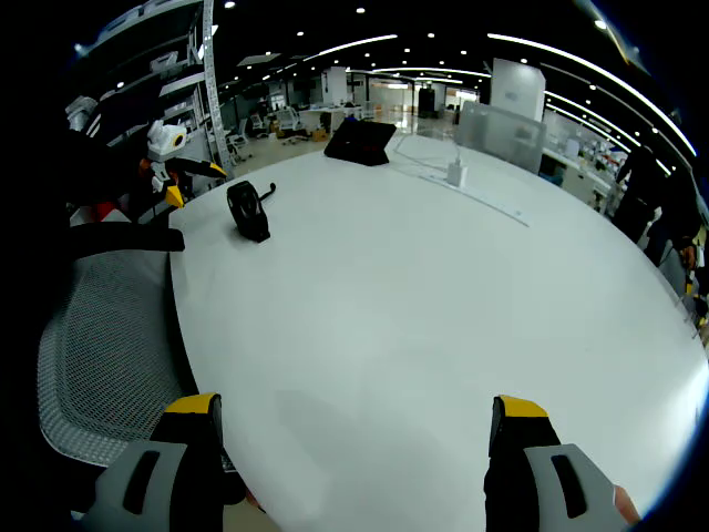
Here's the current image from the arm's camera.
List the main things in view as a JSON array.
["white table", "mesh chair", "small black object", "dark panel-like item", "white power adapter or plug", "metal shelves", "office chairs", "ceiling lights", "gripper fingers"]
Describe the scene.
A wide-angle view looks across a large white table in a big open office or workshop with a dark ceiling. A small black object and a dark panel-like item sit toward the left and far side, and a mesh chair is at the left edge. Two gripper fingers with yellow tips show at the bottom, and there are shelves, office chairs and people in the surroundings.
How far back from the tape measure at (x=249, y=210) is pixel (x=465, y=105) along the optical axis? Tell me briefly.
The gap is 51.3 centimetres.
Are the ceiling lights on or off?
On
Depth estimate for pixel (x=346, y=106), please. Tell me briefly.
380.2 centimetres.
